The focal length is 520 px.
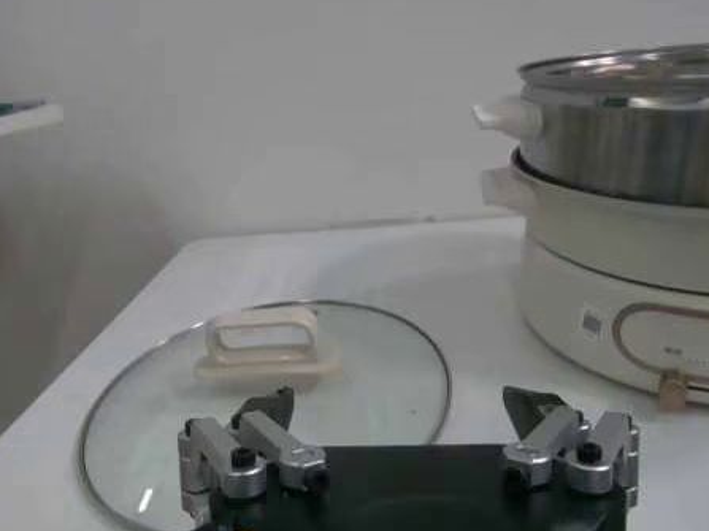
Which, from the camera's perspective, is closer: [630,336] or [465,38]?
[630,336]

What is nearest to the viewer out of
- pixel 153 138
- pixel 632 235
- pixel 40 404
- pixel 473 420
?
pixel 632 235

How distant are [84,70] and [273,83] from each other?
0.821ft

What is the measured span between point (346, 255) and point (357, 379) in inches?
10.56

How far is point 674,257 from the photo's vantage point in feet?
1.030

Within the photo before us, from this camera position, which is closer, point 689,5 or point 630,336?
point 630,336

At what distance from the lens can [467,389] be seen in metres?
0.398

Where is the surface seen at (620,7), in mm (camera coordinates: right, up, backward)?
(323, 313, -620)

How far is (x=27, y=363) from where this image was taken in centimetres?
89.3

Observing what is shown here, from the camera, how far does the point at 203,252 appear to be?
725mm

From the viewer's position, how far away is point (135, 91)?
70.5 centimetres

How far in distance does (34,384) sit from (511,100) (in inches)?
35.86

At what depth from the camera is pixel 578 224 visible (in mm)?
358

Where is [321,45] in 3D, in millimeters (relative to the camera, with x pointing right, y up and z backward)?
(-42, 279, -667)

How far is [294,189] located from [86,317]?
41.0cm

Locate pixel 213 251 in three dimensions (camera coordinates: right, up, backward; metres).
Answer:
(-0.195, 0.019, -0.728)

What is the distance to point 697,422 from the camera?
0.340 metres

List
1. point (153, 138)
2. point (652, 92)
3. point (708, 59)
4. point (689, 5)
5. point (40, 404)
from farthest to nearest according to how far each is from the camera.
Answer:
point (153, 138), point (689, 5), point (708, 59), point (40, 404), point (652, 92)

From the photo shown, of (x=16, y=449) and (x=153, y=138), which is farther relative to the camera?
(x=153, y=138)

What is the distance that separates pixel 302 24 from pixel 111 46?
9.86 inches

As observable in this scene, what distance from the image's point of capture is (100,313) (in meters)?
0.844

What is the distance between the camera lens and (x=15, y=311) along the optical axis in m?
0.853

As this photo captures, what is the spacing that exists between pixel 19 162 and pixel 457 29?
0.631 m
